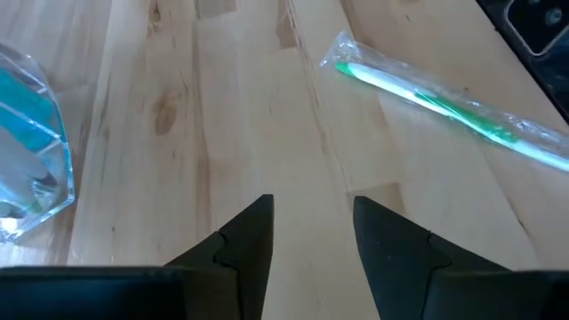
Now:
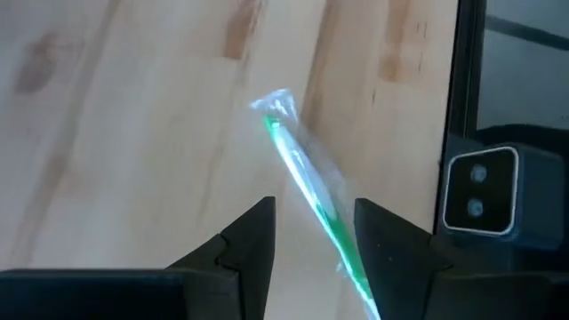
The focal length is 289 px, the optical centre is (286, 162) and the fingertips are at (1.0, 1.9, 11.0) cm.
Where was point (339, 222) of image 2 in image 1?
[441, 98]
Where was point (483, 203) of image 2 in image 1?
[560, 8]
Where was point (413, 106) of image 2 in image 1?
[443, 7]
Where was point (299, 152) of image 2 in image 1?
[377, 71]
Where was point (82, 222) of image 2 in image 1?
[239, 193]
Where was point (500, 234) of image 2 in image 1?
out of view
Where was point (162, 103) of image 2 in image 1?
[256, 94]
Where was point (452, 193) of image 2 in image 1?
[520, 23]
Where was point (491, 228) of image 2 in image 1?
out of view
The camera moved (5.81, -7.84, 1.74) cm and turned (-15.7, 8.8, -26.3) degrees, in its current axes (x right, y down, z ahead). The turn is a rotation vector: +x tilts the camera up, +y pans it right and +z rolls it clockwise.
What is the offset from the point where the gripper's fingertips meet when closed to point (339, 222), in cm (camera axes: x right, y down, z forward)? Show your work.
Match in image 1: (441, 98)
Lens distortion: small
Corrected for the turn = (441, 98) rotated by (15.7, -8.8, 26.3) degrees = (426, 87)
Shift in y = 87 - 222 = -135 px
Pixels from centre = 87 - 162 = -75 px
Depth = (focal length × move down - pixels from centre × move ahead) / shift = (289 × (-7.84) - (-75) × 1.74) / (-135) = (-2265.76 - (-130.5)) / (-135) = -2135.26 / (-135) = 15.8 cm
Right of the camera = (x - centre x) × depth / focal length = (339 - 286) × 15.8 / 289 = 2.9 cm
Down from the camera = (y - centre y) × depth / focal length = (222 - 162) × 15.8 / 289 = 3.3 cm
Offset = (right, down, depth) - fingertips = (2.9, 3.3, 15.8) - (1.0, 1.9, 11.0) = (1.9, 1.4, 4.8) cm
Between the fingers? no
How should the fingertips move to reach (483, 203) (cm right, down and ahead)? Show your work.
Match in image 1: (560, 8)
Lens distortion: small
Corrected for the turn = (560, 8) rotated by (15.7, -8.8, 26.3) degrees = (567, 61)
Shift in y = 61 - 203 = -142 px
Pixels from centre = 61 - 162 = -101 px
Depth = (focal length × move down - pixels from centre × move ahead) / shift = (289 × (-7.84) - (-101) × 1.74) / (-142) = (-2265.76 - (-175.74)) / (-142) = -2090.02 / (-142) = 14.7 cm
Right of the camera = (x - centre x) × depth / focal length = (483 - 286) × 14.7 / 289 = 10.0 cm
Down from the camera = (y - centre y) × depth / focal length = (203 - 162) × 14.7 / 289 = 2.1 cm
Offset = (right, down, depth) - fingertips = (10.0, 2.1, 14.7) - (1.0, 1.9, 11.0) = (9.0, 0.2, 3.7) cm
Between the fingers? no
